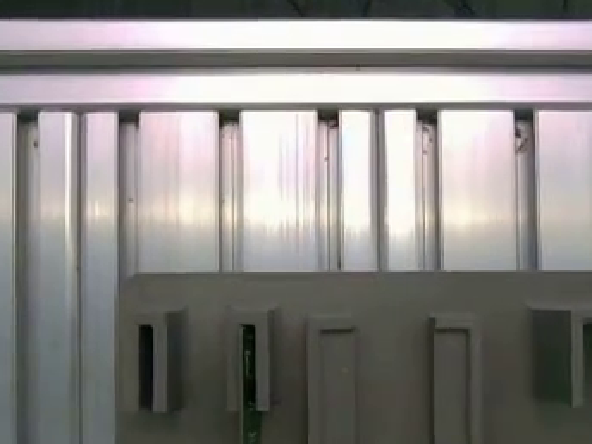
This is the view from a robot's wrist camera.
**Question:** camera to the point at (439, 374) distance pls
Report lengths in cm. Round it. Answer in JSON.
**Answer:** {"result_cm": 25}

**Question:** In this picture, how far from the camera is the point at (289, 424)? Report lengths in cm. Round it. Answer in JSON.
**Answer:** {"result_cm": 25}

**Question:** How far away does the point at (35, 179) sit from the point where this was shot? Report lengths in cm. Round it. Answer in JSON.
**Answer:** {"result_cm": 28}

**Question:** what depth is the point at (329, 360) at
Report lengths in cm. Round it. Answer in JSON.
**Answer:** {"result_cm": 25}

**Question:** Depth estimate for the point at (360, 322), please. Report lengths in cm. Round it. Answer in JSON.
**Answer:** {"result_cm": 26}

**Question:** Work out how far the point at (587, 37) is from the camera's viewpoint. Report lengths in cm. Round it. Answer in JSON.
**Answer:** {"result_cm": 28}

